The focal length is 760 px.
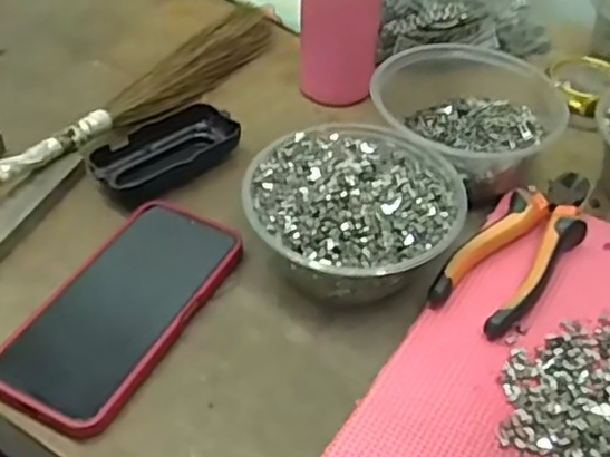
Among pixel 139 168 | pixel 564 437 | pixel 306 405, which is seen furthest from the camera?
pixel 139 168

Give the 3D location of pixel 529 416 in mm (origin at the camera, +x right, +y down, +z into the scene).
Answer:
(119, 100, 404)

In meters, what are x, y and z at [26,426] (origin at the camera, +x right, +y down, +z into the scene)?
(-0.151, 0.108, 0.411)

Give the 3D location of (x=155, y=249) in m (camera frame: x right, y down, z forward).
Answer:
(-0.099, 0.014, 0.499)

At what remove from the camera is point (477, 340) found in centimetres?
44.3

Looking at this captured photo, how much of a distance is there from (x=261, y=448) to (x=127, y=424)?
74 mm

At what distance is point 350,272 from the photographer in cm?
43.4

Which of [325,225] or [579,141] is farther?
[579,141]

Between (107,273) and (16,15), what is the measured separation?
0.356 metres

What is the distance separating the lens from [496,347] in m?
0.440

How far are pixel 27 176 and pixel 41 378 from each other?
0.533 ft

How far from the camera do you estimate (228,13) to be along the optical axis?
692 millimetres

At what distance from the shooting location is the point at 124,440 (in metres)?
0.406

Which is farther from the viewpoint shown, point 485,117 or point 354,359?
point 485,117

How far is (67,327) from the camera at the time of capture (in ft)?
1.499

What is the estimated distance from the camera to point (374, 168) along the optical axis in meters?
0.467

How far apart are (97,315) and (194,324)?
0.197 feet

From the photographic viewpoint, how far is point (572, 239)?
0.488 m

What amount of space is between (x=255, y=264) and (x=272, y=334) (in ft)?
0.186

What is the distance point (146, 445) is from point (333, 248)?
0.492ft

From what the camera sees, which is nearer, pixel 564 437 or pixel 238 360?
pixel 564 437

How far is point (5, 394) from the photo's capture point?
0.413m

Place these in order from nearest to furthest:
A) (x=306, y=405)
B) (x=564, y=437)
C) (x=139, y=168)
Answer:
1. (x=564, y=437)
2. (x=306, y=405)
3. (x=139, y=168)
